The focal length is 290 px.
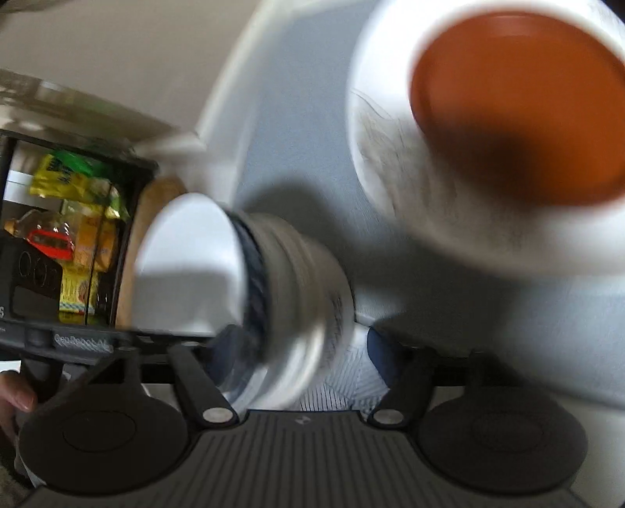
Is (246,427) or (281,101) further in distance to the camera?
(281,101)

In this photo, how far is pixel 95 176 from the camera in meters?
0.408

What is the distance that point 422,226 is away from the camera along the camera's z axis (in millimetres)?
126

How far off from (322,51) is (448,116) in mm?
160

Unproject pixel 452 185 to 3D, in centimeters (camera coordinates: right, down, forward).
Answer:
(7.3, -3.8, 12.7)

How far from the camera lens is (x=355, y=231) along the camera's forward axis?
0.183m

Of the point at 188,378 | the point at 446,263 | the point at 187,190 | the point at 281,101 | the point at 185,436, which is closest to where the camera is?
the point at 185,436

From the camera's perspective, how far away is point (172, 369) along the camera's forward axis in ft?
0.254

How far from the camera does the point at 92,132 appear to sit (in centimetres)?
37.3

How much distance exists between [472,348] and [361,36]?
255mm

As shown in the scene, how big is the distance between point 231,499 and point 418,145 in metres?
0.163

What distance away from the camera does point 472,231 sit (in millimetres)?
117

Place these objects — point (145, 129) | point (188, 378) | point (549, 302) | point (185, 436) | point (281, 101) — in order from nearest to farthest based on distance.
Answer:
point (185, 436)
point (188, 378)
point (549, 302)
point (281, 101)
point (145, 129)

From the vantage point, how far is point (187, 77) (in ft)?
0.747

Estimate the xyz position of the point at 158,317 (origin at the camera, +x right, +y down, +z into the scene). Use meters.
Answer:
(-0.102, 0.039, 0.184)

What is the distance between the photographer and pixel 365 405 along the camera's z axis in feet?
0.520

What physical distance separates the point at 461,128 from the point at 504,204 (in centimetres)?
5.0

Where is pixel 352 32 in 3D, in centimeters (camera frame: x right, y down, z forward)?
(4.4, -20.9, 20.2)

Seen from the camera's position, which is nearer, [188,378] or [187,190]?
[188,378]

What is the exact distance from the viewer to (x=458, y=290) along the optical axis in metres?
0.137

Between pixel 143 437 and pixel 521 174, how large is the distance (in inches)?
6.72

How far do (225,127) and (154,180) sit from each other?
0.255 meters

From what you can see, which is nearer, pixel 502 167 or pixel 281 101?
pixel 502 167
